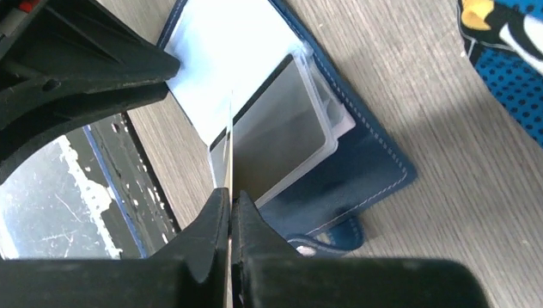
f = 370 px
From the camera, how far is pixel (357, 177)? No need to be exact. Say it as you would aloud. one hundred eighty-seven millimetres
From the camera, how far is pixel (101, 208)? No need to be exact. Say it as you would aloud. three hundred fifty-eight millimetres
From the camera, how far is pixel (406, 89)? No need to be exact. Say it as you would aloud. one hundred sixty-six millimetres
